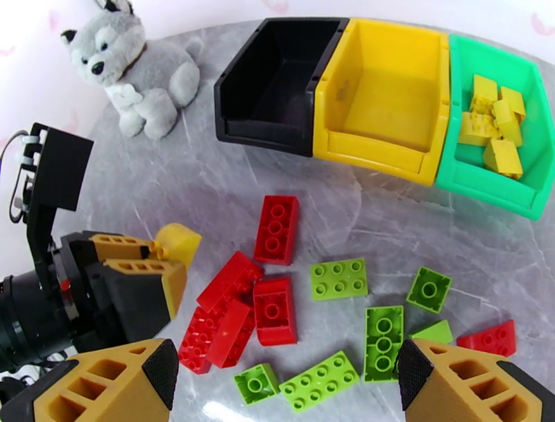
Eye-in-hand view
Prompt: Which side of the image centre has room free of the green bin at (485, 190), left or right?
Response: Left.

Prompt: To set a sponge in the same half of the image as the part of the green bin at (485, 190), should the robot put it in the right or left half?
Response: Right.

